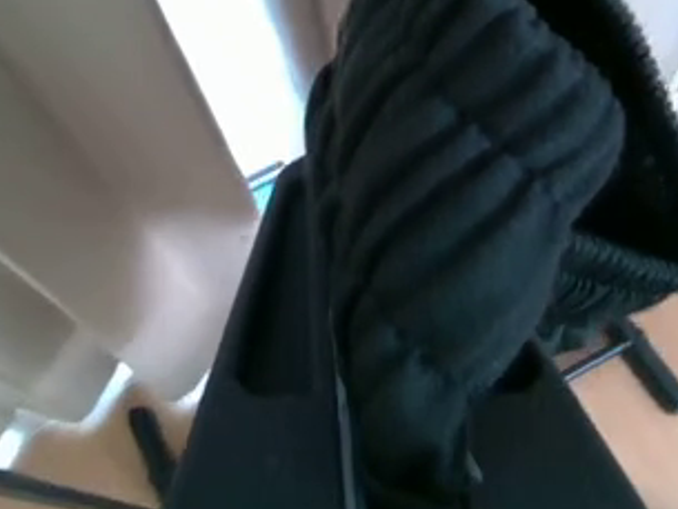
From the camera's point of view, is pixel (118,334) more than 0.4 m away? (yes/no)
yes
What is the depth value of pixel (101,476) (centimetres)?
about 120.6 cm
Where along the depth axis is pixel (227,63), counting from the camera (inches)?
about 28.4 in
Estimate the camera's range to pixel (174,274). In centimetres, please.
about 102.4 cm
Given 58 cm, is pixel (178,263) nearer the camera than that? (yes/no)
no
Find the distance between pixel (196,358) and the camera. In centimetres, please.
about 122.7 cm
